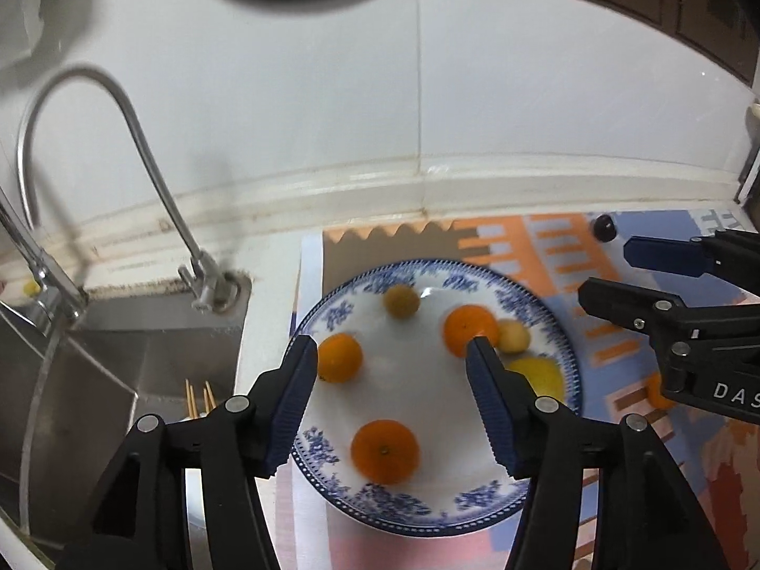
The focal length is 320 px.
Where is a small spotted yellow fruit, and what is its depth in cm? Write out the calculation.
Location: (402, 300)
Endpoints: (388, 289), (414, 314)
Apparent size = √((414 − 388)² + (314 − 289)²) = 36 px
Actual size ≈ 2.8 cm
Distance = focal length × actual size ÷ apparent size = 320 × 2.8 ÷ 36 = 24.9 cm
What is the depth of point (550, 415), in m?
0.07
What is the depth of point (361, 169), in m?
0.32
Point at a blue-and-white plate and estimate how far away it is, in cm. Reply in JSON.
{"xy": [411, 381], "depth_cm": 21.8}
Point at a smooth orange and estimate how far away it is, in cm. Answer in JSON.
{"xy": [385, 447], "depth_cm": 15.8}
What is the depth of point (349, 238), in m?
0.32
